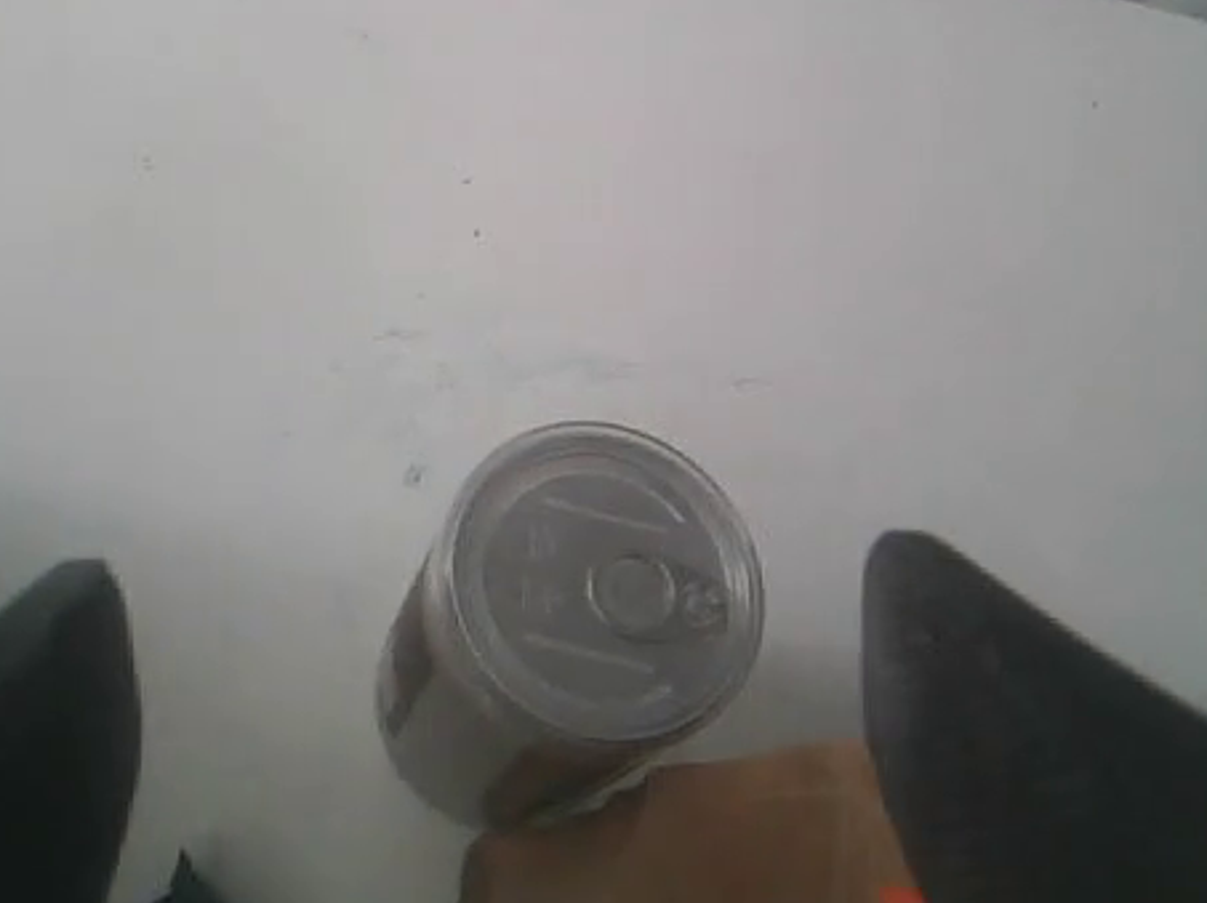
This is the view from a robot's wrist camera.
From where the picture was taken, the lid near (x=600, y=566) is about 30.1 cm away.
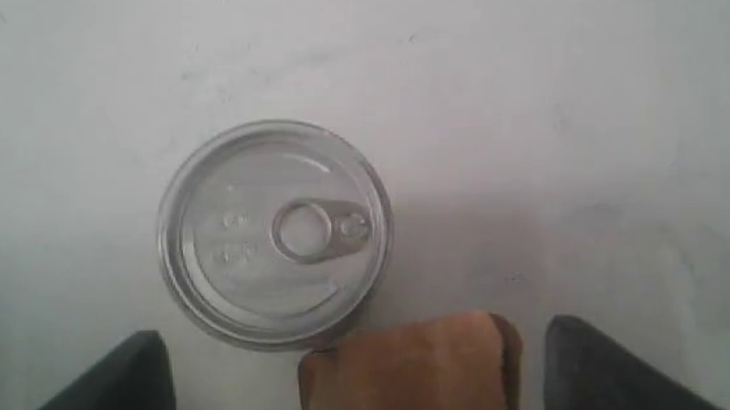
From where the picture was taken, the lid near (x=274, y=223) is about 20.6 cm away.
